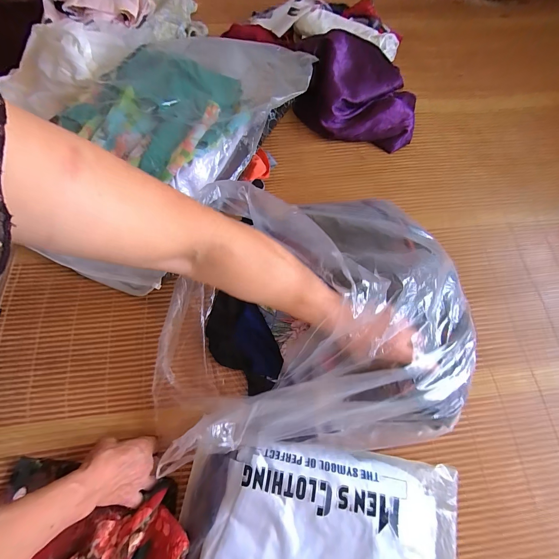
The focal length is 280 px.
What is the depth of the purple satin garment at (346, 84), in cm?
61.2
